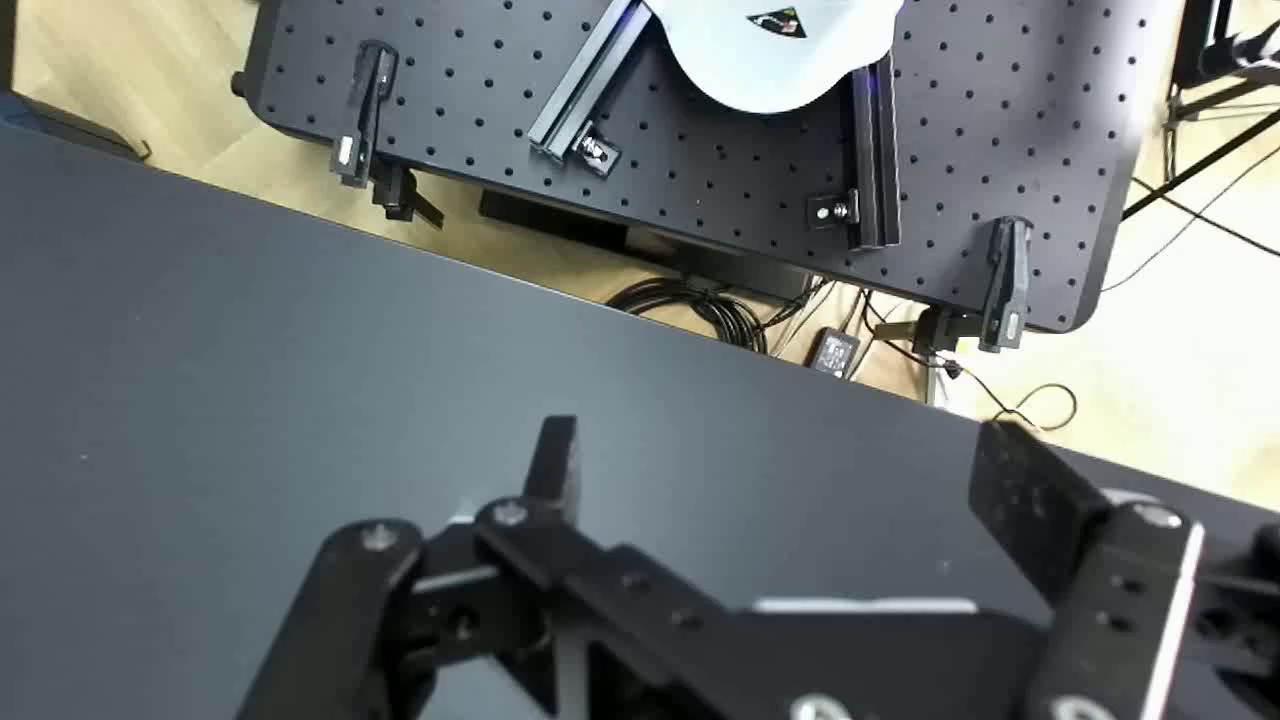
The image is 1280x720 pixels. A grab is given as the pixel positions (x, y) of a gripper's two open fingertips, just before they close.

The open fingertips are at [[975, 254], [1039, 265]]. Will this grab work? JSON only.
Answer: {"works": true}

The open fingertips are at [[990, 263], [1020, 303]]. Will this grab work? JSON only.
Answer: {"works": false, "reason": "finger_hits_object"}

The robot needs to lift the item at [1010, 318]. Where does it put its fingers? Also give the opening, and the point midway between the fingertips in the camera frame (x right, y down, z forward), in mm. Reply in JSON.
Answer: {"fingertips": [[980, 283], [1030, 283]], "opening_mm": 41, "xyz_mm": [288, -64, 586]}

